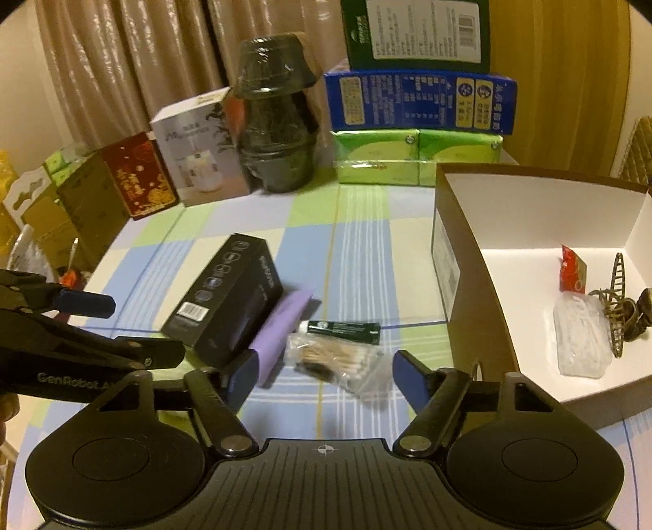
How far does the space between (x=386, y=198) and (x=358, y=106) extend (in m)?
0.146

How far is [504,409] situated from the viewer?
0.064m

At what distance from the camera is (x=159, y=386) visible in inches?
3.05

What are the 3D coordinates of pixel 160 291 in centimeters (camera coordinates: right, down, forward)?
(-22.5, 1.2, 37.9)

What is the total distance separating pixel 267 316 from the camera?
0.316m

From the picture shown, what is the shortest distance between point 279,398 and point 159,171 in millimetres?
454

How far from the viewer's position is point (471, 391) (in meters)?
0.081

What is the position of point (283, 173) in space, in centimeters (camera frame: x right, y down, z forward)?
(-6.6, -17.3, 46.2)

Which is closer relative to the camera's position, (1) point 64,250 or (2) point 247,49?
(2) point 247,49

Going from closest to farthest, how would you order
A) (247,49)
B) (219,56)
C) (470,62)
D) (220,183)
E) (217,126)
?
(470,62) < (247,49) < (217,126) < (220,183) < (219,56)

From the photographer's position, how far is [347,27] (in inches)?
11.87

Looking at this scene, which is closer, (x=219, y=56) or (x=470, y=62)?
(x=470, y=62)

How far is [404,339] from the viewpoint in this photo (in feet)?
0.930

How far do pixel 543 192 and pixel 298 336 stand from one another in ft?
1.015

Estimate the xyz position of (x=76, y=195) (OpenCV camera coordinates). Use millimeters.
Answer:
(-943, -331, 844)

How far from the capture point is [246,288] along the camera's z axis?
0.272 meters

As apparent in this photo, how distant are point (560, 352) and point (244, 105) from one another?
1.713 ft

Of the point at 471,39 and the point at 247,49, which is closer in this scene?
the point at 471,39

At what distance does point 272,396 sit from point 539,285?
31.4 centimetres

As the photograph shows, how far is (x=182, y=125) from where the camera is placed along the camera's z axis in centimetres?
40.5

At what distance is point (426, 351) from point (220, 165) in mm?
423

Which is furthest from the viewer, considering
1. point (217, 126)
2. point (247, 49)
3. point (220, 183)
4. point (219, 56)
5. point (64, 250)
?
point (219, 56)

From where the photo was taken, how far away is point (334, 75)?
35.7cm
